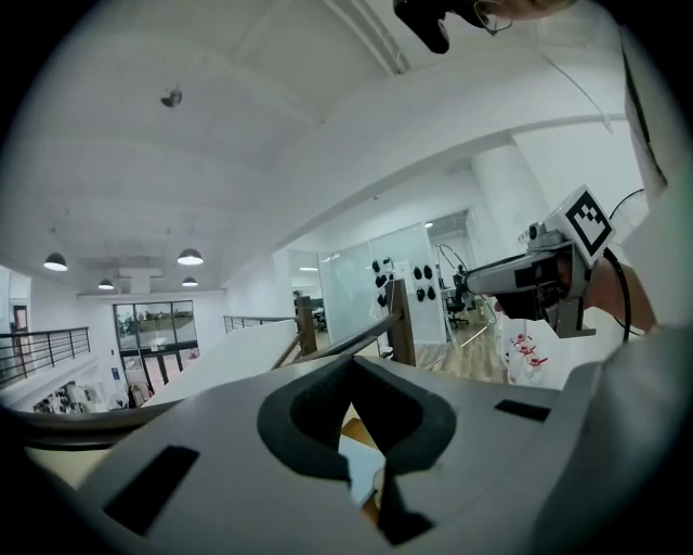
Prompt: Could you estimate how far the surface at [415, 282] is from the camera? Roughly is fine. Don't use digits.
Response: Three hundred seven centimetres

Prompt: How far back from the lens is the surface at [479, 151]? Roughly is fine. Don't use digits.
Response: Ninety centimetres

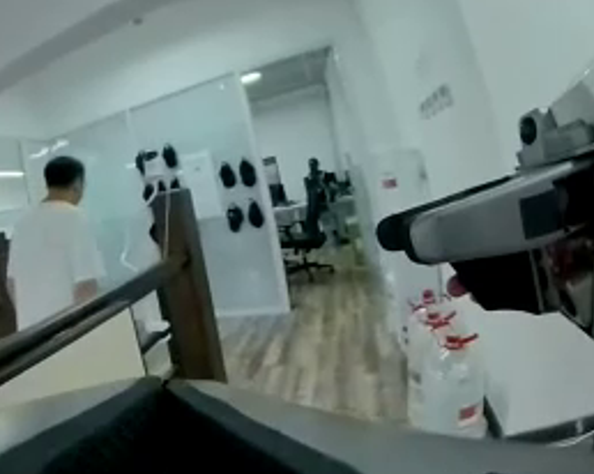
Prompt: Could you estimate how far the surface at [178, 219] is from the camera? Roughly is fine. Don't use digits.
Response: One hundred forty centimetres

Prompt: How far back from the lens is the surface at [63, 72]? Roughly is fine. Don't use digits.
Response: Three hundred ten centimetres

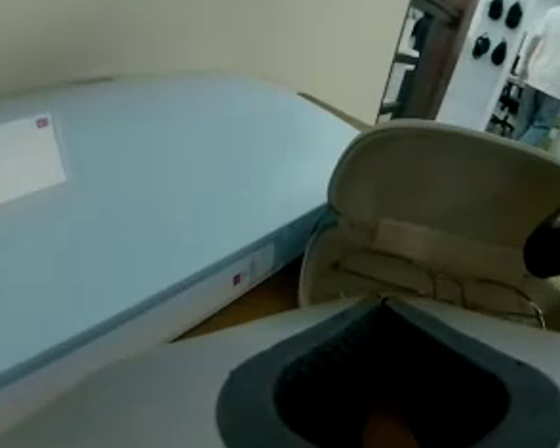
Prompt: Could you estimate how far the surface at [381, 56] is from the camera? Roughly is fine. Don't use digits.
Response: Fifty centimetres

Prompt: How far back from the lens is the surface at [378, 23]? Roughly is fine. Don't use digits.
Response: Forty-four centimetres

